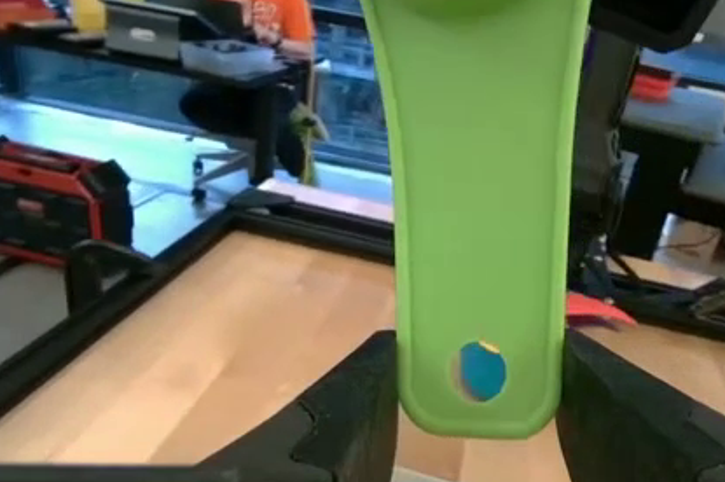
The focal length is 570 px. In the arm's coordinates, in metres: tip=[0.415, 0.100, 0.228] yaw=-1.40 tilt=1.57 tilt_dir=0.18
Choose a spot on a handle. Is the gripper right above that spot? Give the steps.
Handle: pixel (479, 177)
Going straight down, the gripper lands at: (473, 350)
Gap right in the picture ≈ -0.007 m
Gap up in the picture ≈ -0.003 m
Picture right, in the arm's axes = (cos(yaw), sin(yaw)) = (cos(-1.40), sin(-1.40)) = (0.170, -0.985)
Picture up, in the arm's axes = (-sin(yaw), cos(yaw)) = (0.985, 0.170)
Move = gap right × picture right + gap up × picture up = -0.007 × (0.170, -0.985) + (-0.003) × (0.985, 0.170) = (-0.004, 0.006) m
Target = tip + move = (0.415, 0.100) + (-0.004, 0.006) = (0.411, 0.106) m
Distance to move = √((-0.004)² + 0.006²) = 0.007 m
Lined up (within 0.02 m)? 0.007 < 0.02, so yes
